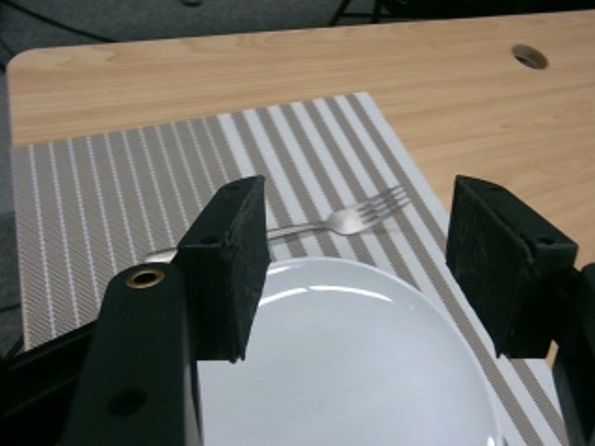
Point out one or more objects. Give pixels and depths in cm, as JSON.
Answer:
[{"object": "white plate", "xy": [350, 363], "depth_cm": 25.6}, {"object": "fork", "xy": [341, 222], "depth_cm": 31.5}]

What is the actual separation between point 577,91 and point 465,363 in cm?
39.8

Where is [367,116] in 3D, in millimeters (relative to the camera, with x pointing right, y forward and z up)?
(68, 386, 103)

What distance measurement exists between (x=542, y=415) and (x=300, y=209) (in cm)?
22.2

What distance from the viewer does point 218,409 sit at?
0.771 ft

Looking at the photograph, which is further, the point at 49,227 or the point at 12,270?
the point at 12,270

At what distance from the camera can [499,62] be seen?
18.38 inches

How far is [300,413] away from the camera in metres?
0.239

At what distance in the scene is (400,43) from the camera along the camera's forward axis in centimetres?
46.1

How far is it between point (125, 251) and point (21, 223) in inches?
2.95

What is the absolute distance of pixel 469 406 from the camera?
23.8cm

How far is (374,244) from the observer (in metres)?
0.310

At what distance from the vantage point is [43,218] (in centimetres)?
29.7

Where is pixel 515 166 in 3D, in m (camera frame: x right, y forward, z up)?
(0.213, 0.375, 0.055)

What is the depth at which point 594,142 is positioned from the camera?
40.9 centimetres

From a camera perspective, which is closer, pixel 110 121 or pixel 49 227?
pixel 49 227

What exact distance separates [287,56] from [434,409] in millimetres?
354
